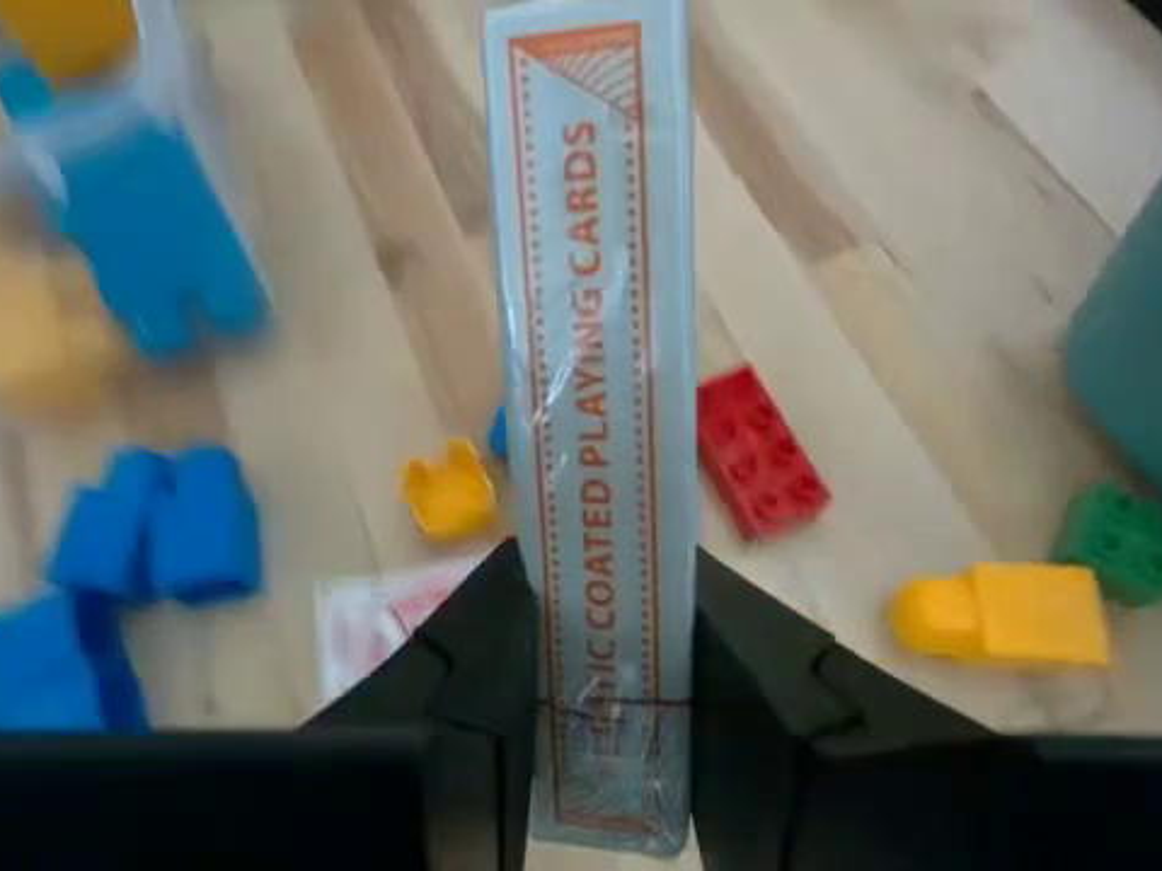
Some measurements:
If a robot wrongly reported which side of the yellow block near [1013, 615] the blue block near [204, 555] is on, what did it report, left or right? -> right
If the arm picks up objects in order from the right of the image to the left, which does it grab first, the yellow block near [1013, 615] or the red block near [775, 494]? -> the yellow block
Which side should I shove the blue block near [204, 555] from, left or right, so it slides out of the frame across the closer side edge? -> right
